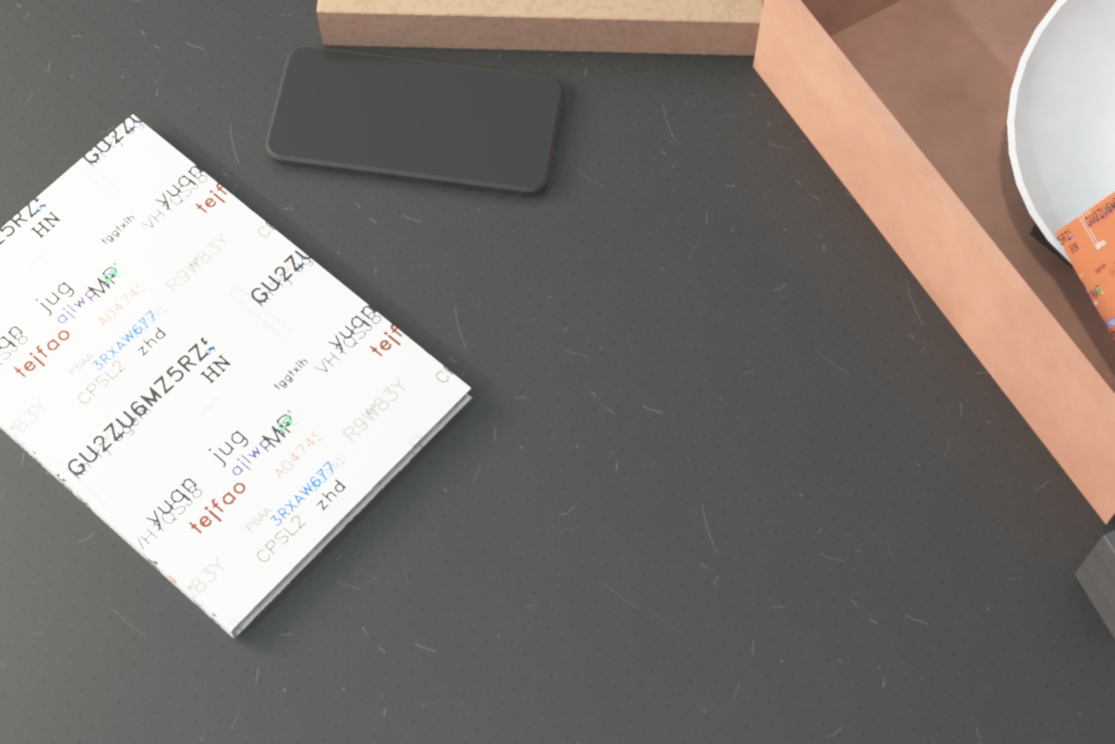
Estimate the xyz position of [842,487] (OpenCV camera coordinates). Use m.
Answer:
(0.135, 0.055, 0.896)

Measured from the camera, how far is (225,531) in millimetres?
873

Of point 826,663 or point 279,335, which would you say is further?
point 279,335

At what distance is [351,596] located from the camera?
2.862ft

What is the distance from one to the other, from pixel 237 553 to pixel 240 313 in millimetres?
124

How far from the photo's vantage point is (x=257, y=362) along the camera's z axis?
911 millimetres

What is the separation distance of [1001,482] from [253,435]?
35.5 cm

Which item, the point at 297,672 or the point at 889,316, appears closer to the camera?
the point at 297,672

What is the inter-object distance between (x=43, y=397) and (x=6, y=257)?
8.1 centimetres

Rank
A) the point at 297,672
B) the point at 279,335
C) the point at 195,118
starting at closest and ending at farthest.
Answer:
the point at 297,672 → the point at 279,335 → the point at 195,118

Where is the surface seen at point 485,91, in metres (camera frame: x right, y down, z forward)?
(-0.037, -0.146, 0.982)

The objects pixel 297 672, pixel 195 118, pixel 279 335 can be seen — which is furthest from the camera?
pixel 195 118

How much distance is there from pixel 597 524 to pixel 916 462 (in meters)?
0.156

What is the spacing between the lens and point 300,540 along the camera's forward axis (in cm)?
87.2

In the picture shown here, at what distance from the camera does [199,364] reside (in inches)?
35.84

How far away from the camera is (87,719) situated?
84.8 centimetres

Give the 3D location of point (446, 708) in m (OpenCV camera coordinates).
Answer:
(-0.050, 0.151, 0.850)

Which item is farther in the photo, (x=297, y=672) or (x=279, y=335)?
(x=279, y=335)

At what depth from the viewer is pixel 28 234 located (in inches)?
37.05

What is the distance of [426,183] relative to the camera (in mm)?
965

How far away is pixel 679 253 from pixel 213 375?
238mm

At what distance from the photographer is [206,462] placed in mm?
888

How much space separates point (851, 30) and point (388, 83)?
0.810 feet
